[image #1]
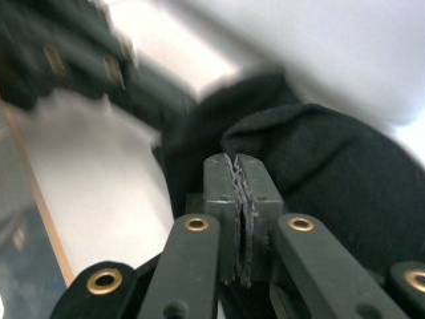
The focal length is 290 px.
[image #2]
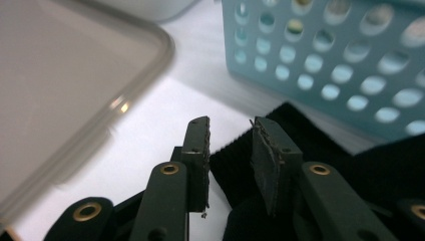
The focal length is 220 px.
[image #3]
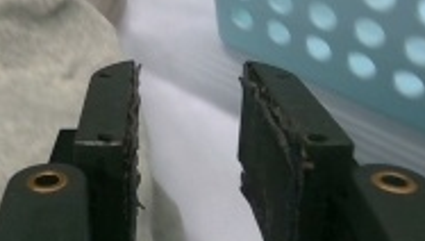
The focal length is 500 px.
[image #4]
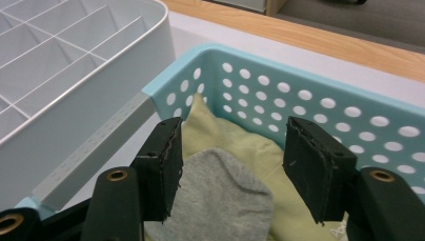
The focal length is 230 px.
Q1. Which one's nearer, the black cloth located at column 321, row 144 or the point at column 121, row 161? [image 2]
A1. The black cloth located at column 321, row 144

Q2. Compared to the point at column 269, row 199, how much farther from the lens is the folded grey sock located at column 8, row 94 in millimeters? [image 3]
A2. 67mm

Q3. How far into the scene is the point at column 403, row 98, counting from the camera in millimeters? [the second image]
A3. 103mm

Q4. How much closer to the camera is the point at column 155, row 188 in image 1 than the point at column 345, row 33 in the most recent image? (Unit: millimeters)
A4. 1131mm

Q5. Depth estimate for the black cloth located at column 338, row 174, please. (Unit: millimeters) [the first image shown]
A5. 128mm

